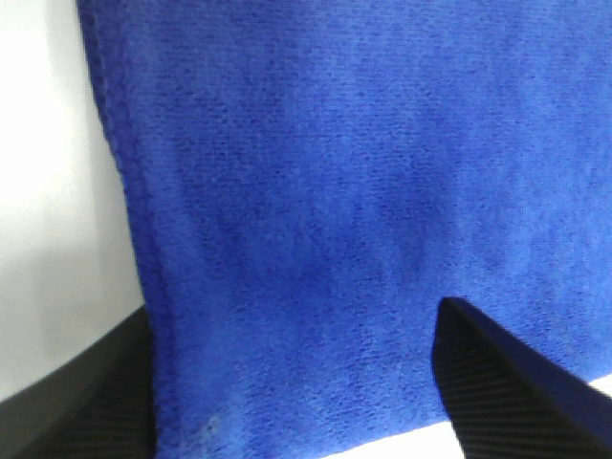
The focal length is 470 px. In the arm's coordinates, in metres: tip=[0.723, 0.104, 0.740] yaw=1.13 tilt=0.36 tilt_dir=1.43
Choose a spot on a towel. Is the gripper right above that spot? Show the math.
Towel: pixel (336, 191)
Going straight down, the gripper lands at: (300, 327)
Offset right in the image ≈ 0.011 m
Offset up in the image ≈ 0.034 m
Image right, in the arm's axes = (cos(yaw), sin(yaw)) = (cos(1.13), sin(1.13)) = (0.427, 0.904)
Image up, in the arm's axes = (-sin(yaw), cos(yaw)) = (-0.904, 0.427)
Move = offset right × image right + offset up × image up = 0.011 × (0.427, 0.904) + 0.034 × (-0.904, 0.427) = (-0.026, 0.024) m
New position = tip + move = (0.723, 0.104) + (-0.026, 0.024) = (0.697, 0.128) m
Distance to move = √((-0.026)² + 0.024²) = 0.035 m
Lined up (within 0.02 m)? 0.035 ≥ 0.02, so no
